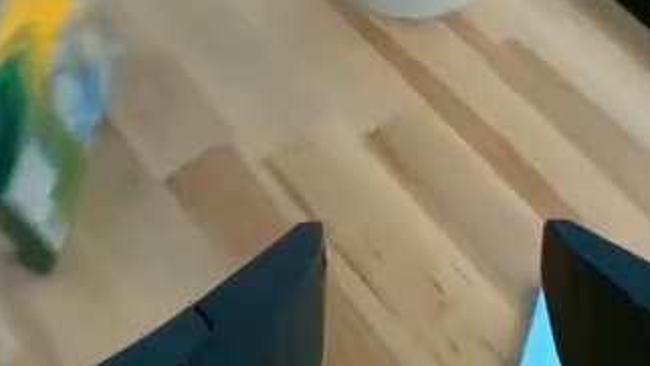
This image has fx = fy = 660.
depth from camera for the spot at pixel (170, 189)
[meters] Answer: Somewhere near 0.328 meters.
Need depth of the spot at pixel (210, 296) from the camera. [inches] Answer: I'd say 3.1 inches.
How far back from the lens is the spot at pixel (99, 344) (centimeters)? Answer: The camera is 29.9 centimeters from the spot at pixel (99, 344).
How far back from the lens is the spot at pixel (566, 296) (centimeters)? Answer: The camera is 9.2 centimeters from the spot at pixel (566, 296).
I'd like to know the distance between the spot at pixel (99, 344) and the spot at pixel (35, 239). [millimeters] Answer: Straight line: 54 millimeters.
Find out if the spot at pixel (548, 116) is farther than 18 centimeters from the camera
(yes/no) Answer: Yes
